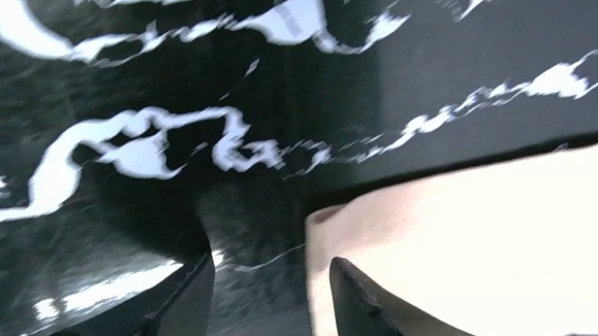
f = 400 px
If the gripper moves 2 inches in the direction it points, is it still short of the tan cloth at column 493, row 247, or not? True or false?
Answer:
false
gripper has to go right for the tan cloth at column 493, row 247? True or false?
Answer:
true
